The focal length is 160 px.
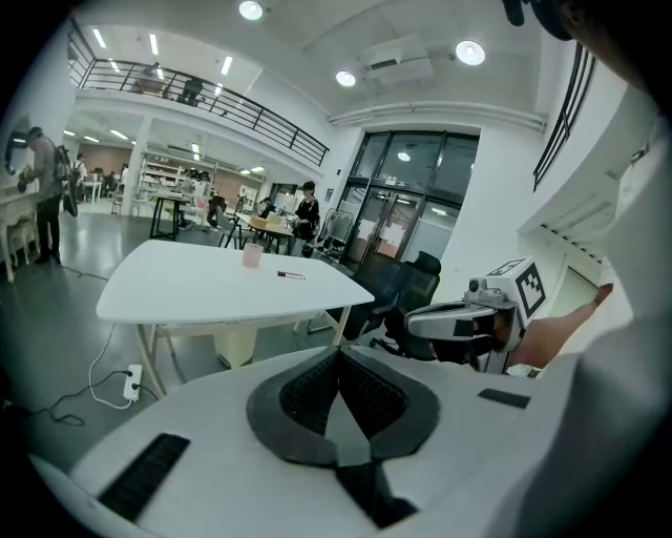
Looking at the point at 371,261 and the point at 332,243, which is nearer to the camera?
the point at 371,261

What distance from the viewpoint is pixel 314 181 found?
5.19m

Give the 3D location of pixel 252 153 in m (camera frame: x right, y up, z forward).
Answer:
(-2.510, 3.407, 3.785)

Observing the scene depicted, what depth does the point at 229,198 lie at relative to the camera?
4785 millimetres

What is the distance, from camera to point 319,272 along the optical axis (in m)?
1.04

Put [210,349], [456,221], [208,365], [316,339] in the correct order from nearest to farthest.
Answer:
[208,365], [210,349], [316,339], [456,221]

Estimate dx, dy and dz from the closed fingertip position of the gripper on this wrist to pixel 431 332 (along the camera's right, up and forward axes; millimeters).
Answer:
(99, -20, 49)

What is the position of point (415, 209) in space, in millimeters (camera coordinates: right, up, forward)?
(1925, 1454, 3559)

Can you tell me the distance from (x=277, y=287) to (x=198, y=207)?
4.70 metres

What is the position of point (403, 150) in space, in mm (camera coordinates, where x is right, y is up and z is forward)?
(1931, 3423, 3795)

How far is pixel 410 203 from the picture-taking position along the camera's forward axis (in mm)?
3661

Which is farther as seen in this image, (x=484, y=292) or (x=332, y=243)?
(x=332, y=243)

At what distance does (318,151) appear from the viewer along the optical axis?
4852mm

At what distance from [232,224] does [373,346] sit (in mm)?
2507

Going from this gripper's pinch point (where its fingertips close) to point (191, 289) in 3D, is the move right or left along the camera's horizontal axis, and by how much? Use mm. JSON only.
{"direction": "left", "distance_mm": 471}

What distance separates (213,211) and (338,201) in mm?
3769

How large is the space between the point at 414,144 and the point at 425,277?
4413 millimetres

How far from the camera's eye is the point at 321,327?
1.61 meters

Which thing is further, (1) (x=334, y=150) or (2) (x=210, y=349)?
(1) (x=334, y=150)

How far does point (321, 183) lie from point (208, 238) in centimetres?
399.3

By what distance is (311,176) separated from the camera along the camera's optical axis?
5.01 metres

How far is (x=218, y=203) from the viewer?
3620 millimetres

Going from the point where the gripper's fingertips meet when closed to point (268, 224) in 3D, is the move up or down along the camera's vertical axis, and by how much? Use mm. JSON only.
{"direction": "up", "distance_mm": 676}

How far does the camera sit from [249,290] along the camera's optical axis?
21.45 inches

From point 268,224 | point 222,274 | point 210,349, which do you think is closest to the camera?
point 222,274

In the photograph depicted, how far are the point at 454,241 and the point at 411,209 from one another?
135.9cm

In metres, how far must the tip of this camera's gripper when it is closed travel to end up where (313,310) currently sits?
0.52
